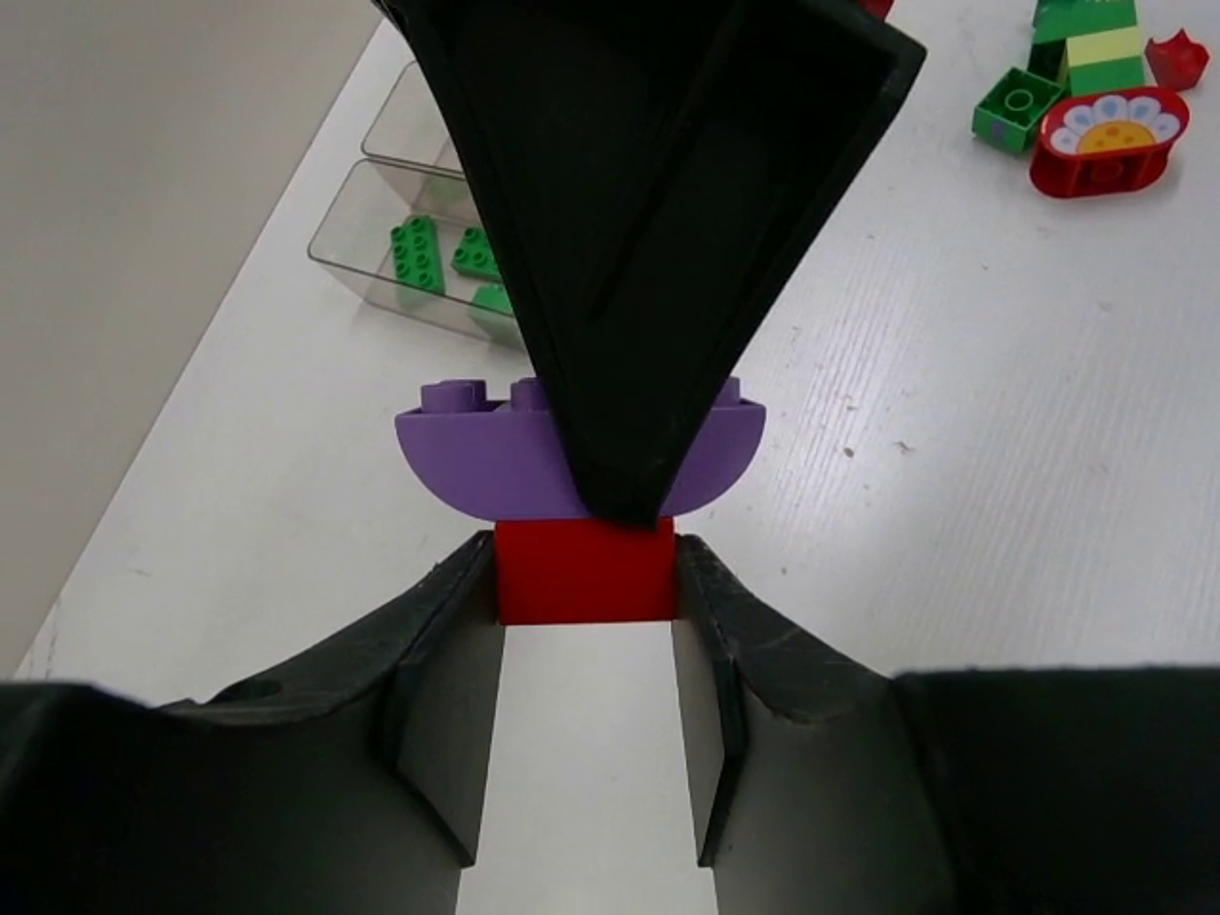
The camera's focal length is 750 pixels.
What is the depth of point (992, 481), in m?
0.363
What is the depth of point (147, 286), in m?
0.520
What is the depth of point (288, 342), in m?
0.541
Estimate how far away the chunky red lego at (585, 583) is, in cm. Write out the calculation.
True size ≈ 2.0 cm
Opposite edges: (584, 519), (586, 622)
Apparent size = sqrt((586 - 584)^2 + (622 - 519)^2) = 103 px
Distance = focal length * true size / apparent size = 750 * 2.0 / 103 = 14.6 cm
